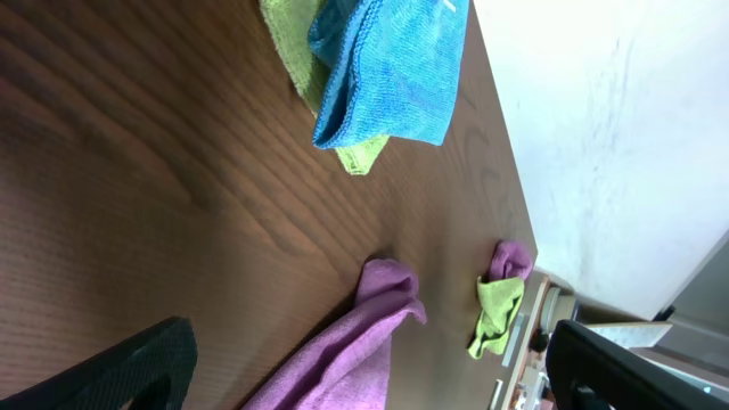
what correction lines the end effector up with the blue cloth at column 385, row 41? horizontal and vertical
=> right by 0.011m; up by 0.064m
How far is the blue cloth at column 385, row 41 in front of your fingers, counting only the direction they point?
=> 0.152m
